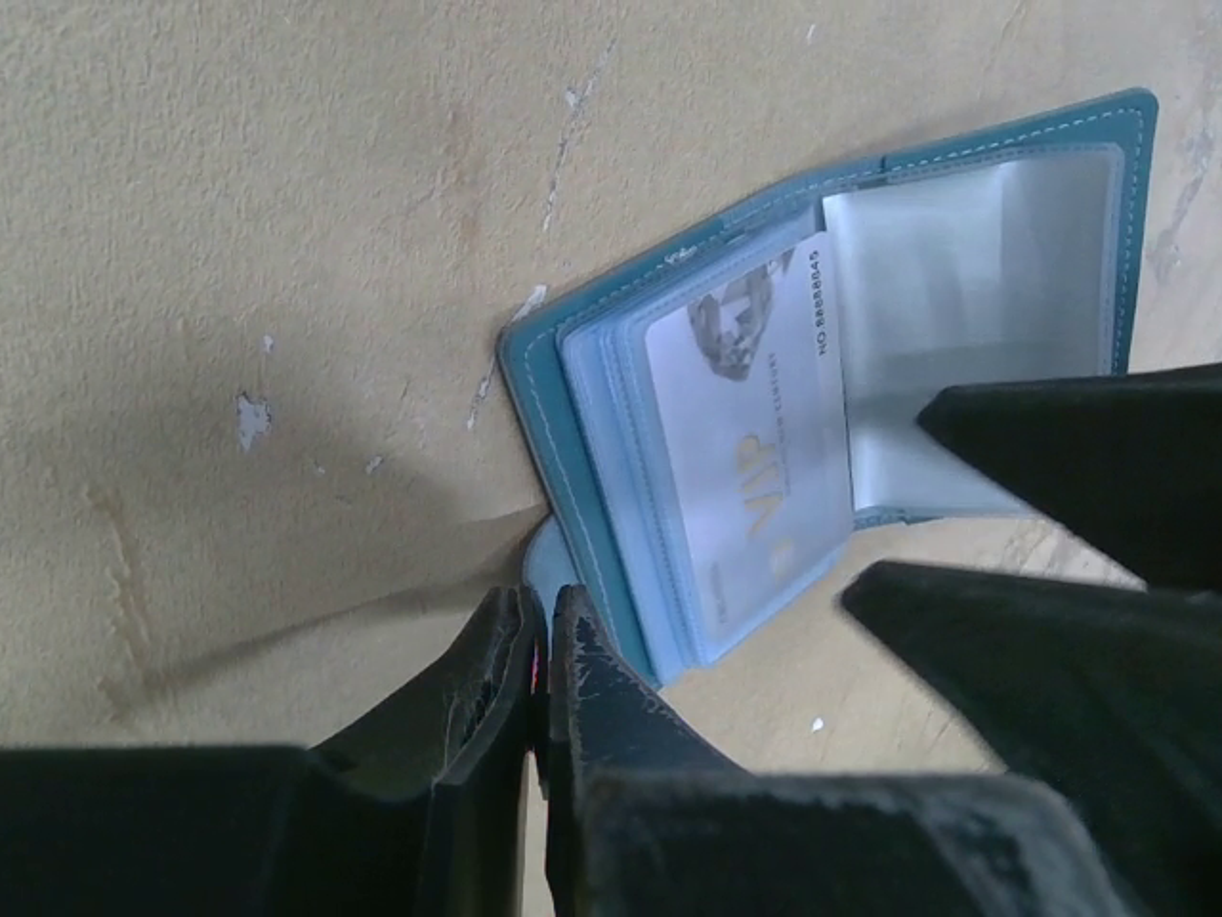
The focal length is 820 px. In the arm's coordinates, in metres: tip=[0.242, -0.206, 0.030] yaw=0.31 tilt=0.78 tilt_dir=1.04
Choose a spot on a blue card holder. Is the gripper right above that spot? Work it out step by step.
Blue card holder: at (568, 352)
Going straight down, the gripper lands at: (482, 559)
Offset right in the picture ~ 0.013 m
Offset up in the picture ~ 0.042 m
Picture right, in the arm's axes = (cos(yaw), sin(yaw)) = (cos(0.31), sin(0.31)) = (0.952, 0.305)
Picture up, in the arm's axes = (-sin(yaw), cos(yaw)) = (-0.305, 0.952)
Move = offset right * picture right + offset up * picture up = 0.013 * (0.952, 0.305) + 0.042 * (-0.305, 0.952) = (0.000, 0.044) m
Target = tip + move = (0.242, -0.206) + (0.000, 0.044) = (0.242, -0.162) m
Distance to move = sqrt(0.000**2 + 0.044**2) = 0.044 m
Lined up (within 0.02 m)? 0.044 >= 0.02, so no
